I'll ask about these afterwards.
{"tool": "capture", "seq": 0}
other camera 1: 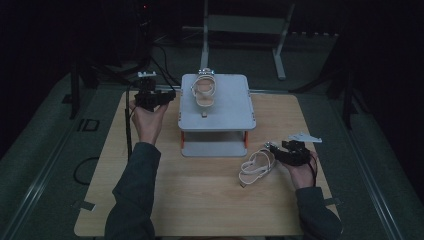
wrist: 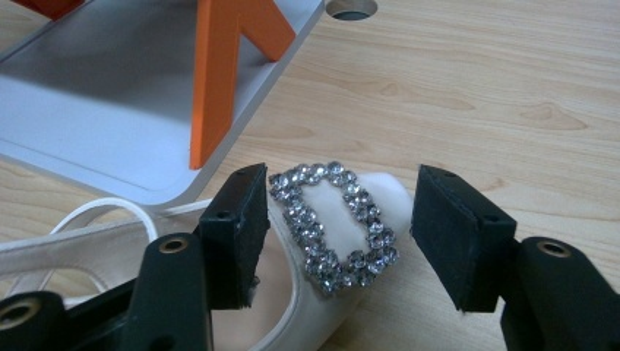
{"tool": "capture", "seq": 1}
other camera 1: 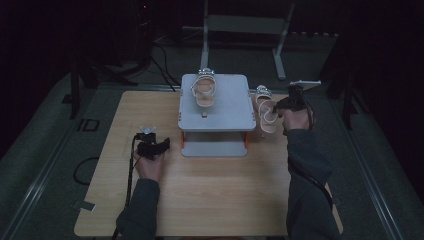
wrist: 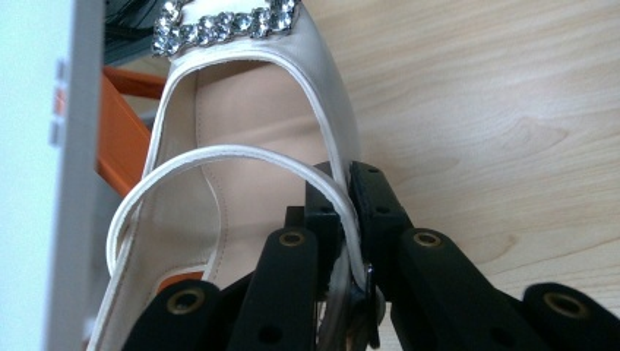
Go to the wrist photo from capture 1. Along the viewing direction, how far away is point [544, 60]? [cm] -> 21.6 cm from the camera.
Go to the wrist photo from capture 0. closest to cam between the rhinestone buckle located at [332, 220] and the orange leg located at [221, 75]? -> Pretty sure it's the rhinestone buckle.
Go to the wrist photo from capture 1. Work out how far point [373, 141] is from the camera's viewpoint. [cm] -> Roughly 24.8 cm from the viewpoint.
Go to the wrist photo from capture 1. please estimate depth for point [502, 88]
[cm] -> Point [502, 88] sits about 22.2 cm away.
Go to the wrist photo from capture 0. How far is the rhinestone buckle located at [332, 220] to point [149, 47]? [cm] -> Roughly 23.7 cm in a straight line.
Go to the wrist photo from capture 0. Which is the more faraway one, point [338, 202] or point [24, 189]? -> My answer is point [24, 189].
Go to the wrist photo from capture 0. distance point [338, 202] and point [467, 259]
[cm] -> Close to 6.8 cm.
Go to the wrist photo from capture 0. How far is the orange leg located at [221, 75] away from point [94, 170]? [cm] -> About 10.0 cm.
